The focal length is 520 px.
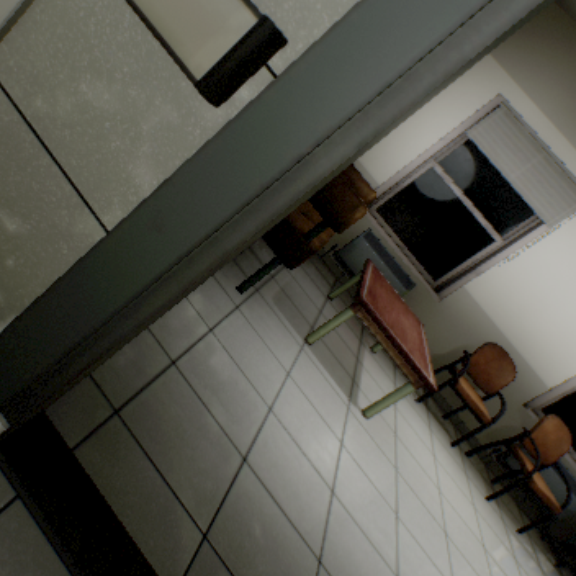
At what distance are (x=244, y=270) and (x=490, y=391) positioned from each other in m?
3.27

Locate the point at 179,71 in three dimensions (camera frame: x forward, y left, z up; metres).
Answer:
(1.01, 0.22, 0.44)

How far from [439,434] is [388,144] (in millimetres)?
2946

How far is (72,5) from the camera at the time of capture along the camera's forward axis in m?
1.02

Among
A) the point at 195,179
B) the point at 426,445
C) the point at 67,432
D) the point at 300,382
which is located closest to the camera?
the point at 195,179

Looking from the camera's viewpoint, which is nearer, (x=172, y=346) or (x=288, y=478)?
(x=172, y=346)

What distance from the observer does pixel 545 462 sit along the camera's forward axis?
570cm

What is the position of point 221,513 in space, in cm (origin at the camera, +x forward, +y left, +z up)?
(196, 26, -80)

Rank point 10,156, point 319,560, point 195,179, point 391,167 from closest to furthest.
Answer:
point 195,179 → point 10,156 → point 319,560 → point 391,167

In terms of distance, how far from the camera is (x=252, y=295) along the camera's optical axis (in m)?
3.57

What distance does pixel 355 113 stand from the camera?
0.95 m

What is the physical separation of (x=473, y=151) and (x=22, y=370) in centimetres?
549

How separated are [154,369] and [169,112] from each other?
4.33ft

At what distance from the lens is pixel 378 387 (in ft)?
15.5

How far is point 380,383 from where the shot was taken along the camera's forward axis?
15.8 ft

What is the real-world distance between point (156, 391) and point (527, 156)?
4800mm

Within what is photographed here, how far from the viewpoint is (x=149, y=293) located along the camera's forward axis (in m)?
1.12

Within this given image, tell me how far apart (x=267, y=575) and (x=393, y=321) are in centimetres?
237

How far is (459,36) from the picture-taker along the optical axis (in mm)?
914

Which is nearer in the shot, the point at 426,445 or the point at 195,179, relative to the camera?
the point at 195,179

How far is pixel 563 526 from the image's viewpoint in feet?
20.6

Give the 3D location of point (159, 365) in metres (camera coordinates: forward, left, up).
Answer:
(2.16, 0.54, -0.32)

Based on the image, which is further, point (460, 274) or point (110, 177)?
point (460, 274)
